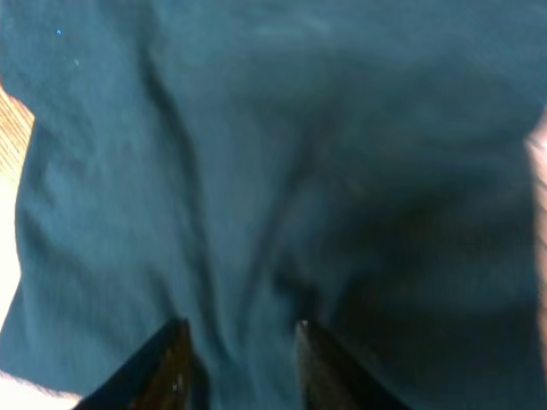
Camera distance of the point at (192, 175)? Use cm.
14.3
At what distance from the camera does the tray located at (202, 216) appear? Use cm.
Not in this picture.
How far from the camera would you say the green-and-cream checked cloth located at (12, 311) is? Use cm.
Not in this picture.
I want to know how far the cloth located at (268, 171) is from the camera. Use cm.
14.0
